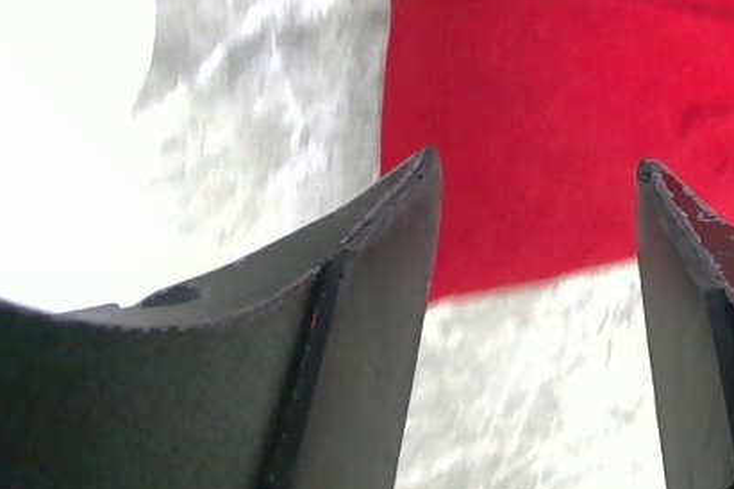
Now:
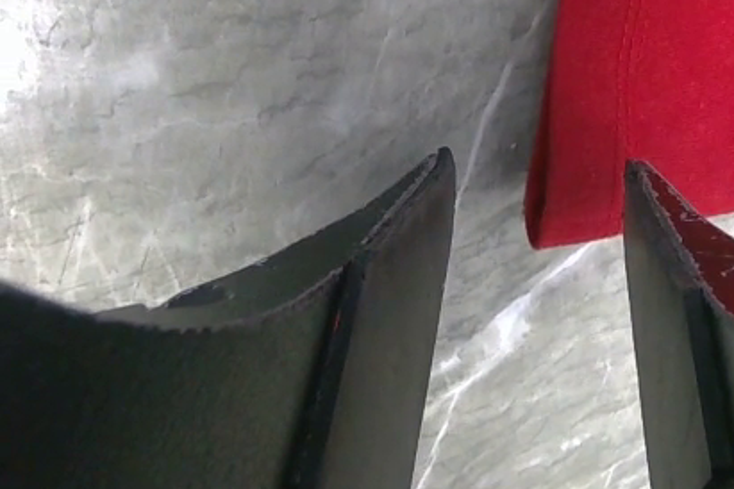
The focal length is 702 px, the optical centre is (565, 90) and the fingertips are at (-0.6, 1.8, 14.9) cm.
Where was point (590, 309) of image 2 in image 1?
[440, 359]
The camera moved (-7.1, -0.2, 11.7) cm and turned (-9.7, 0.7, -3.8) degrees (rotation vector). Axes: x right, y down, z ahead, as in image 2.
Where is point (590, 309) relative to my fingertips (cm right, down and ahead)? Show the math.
In image 1: (440, 359)
Lens distortion: small
Without the rotation = (440, 359) rotated by (9.7, -0.7, 3.8) degrees = (424, 222)
Shift in x = 424 − 590 = -166 px
Pixels from centre = 424 − 565 = -141 px
Depth = (focal length × move right − pixels from centre × move ahead) ÷ shift = (702 × (-7.1) − (-141) × 11.7) ÷ (-166) = (-4984.2 − (-1649.7)) ÷ (-166) = -3334.5 ÷ (-166) = 20.1 cm
Right of the camera = (x − centre x) × depth ÷ focal length = (590 − 565) × 20.1 ÷ 702 = 0.7 cm
Down from the camera = (y − centre y) × depth ÷ focal length = (309 − 90) × 20.1 ÷ 702 = 6.3 cm
From the fingertips = (right, down, depth) − fingertips = (0.7, 6.3, 20.1) − (-0.6, 1.8, 14.9) = (1.3, 4.5, 5.2) cm
If I closed now, would that point be between the fingertips? no
